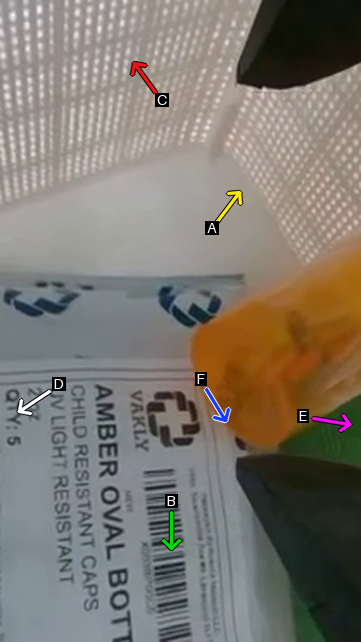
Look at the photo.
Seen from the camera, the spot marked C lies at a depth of 18.2 cm.
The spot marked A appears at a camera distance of 24.0 cm.
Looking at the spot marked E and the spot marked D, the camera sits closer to the spot marked D.
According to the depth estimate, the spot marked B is 14.9 cm from the camera.
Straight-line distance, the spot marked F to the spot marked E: 4.4 cm.
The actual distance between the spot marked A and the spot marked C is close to 7.7 cm.
